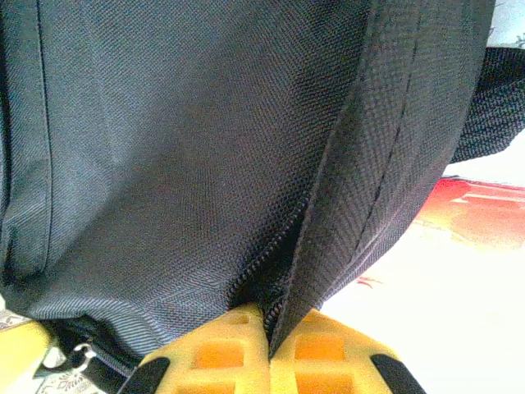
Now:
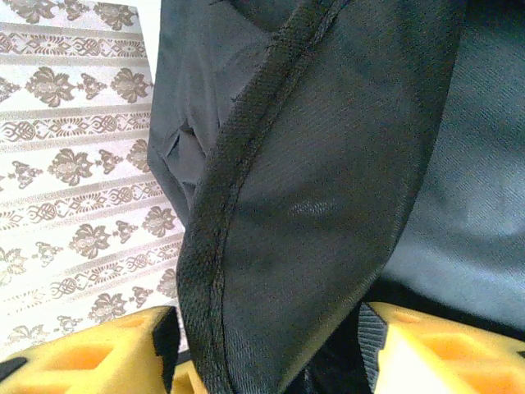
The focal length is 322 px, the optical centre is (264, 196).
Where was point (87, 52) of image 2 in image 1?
out of view
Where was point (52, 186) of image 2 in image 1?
out of view
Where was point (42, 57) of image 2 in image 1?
out of view
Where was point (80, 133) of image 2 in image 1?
out of view
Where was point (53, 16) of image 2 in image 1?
out of view
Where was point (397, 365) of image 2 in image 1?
on the gripper
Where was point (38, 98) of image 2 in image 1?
out of view
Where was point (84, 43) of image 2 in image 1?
out of view
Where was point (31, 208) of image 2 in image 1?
out of view
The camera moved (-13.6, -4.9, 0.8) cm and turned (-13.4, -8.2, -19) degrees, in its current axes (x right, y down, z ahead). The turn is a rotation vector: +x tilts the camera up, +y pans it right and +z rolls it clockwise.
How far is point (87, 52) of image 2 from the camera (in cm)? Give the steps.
Match in image 1: out of view, so can't triangulate
Estimated depth ≈ 59.1 cm
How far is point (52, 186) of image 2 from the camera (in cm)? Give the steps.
Match in image 1: out of view, so can't triangulate
Estimated depth ≈ 56.4 cm
